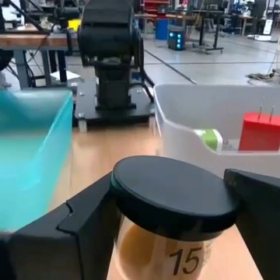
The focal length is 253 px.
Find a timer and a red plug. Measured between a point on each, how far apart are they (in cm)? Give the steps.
Timer: at (172, 194), depth ≈ 8.1 cm
Red plug: at (262, 130), depth ≈ 29.2 cm
Gap in the image plane ≈ 12.4 cm
Depth gap = 29.2 − 8.1 = 21.1 cm
Distance = √(gap in the image plane² + depth gap²) = √(12.4² + 21.1²) = 24.5 cm
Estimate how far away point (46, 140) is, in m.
0.213
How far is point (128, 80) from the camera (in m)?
0.389
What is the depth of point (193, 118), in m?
0.347
